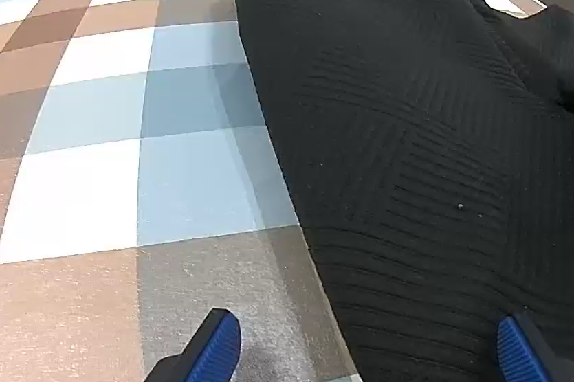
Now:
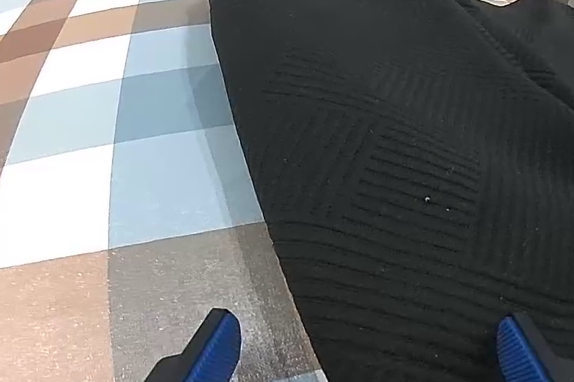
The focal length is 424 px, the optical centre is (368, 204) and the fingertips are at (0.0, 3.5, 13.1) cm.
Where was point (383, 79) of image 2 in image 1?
[413, 86]
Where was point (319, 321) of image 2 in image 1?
[357, 328]
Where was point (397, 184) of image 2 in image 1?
[430, 192]
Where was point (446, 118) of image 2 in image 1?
[474, 128]
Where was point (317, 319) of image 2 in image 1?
[355, 326]
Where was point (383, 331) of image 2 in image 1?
[418, 338]
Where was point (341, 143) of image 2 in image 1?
[375, 149]
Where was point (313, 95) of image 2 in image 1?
[346, 100]
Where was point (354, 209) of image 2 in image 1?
[388, 215]
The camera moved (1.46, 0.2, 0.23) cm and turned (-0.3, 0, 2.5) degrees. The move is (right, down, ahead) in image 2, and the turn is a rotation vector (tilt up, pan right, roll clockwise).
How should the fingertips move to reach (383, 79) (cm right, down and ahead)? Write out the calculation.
In image 1: (413, 86)
Lens distortion: small
Without the rotation = (413, 86) rotated by (0.3, 0, -2.5) degrees = (408, 82)
Parallax in x = 408 - 383 = 25 px
Pixels from centre = 408 - 368 = 40 px
Depth = (focal length · move right - pixels from centre · move ahead) / parallax = (424 · 1.46 - 40 · 0.23) / 25 = (619.04 - 9.2) / 25 = 609.84 / 25 = 24.4 cm
Right of the camera ≈ 0.9 cm
Down from the camera ≈ -7.4 cm
Offset = (right, down, depth) - fingertips = (0.9, -7.4, 24.4) - (0.0, 3.5, 13.1) = (0.9, -10.9, 11.3) cm
Would the fingertips close on that exact spot? no
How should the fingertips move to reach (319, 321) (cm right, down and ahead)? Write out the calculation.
In image 1: (357, 328)
Lens distortion: small
Without the rotation = (357, 328) rotated by (0.3, 0, -2.5) degrees = (362, 326)
Parallax in x = 362 - 319 = 43 px
Pixels from centre = 362 - 368 = -6 px
Depth = (focal length · move right - pixels from centre · move ahead) / parallax = (424 · 1.46 - (-6) · 0.23) / 43 = (619.04 - (-1.38)) / 43 = 620.42 / 43 = 14.4 cm
Right of the camera = (x - centre x) · depth / focal length = (319 - 368) · 14.4 / 424 = -1.7 cm
Down from the camera = (y - centre y) · depth / focal length = (321 - 204) · 14.4 / 424 = 4.0 cm
Offset = (right, down, depth) - fingertips = (-1.7, 4.0, 14.4) - (0.0, 3.5, 13.1) = (-1.7, 0.5, 1.3) cm
Would the fingertips close on that exact spot? maybe
